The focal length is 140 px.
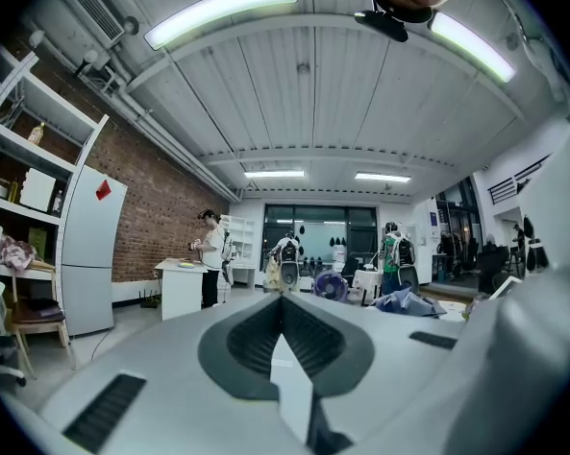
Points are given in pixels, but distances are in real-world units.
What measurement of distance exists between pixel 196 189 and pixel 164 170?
885 mm

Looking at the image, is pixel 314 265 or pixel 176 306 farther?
pixel 314 265

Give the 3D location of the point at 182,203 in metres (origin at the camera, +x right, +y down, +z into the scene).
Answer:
(-1.980, -0.447, 2.408)

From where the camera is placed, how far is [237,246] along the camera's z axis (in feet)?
11.681

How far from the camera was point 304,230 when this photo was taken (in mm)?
4252

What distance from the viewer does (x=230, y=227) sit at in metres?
3.479

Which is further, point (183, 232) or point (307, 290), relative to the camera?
point (307, 290)

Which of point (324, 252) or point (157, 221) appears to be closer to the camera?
point (157, 221)

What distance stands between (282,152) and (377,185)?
271.3 centimetres

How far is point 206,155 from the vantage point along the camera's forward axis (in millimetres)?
2542

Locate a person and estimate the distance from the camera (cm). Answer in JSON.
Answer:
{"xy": [210, 256], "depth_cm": 183.7}

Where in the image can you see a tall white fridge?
[87, 251]

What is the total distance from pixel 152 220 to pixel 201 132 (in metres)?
1.640

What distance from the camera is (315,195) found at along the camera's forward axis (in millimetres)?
4065

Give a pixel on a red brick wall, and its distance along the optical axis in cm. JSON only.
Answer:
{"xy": [153, 209], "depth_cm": 178.6}

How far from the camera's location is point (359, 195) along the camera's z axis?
3936 mm

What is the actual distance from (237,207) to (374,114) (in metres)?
3.901

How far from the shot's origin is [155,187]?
1775mm

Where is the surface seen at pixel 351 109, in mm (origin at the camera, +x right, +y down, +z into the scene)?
(891, -1542, 1497)

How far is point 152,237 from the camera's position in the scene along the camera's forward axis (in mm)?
1798
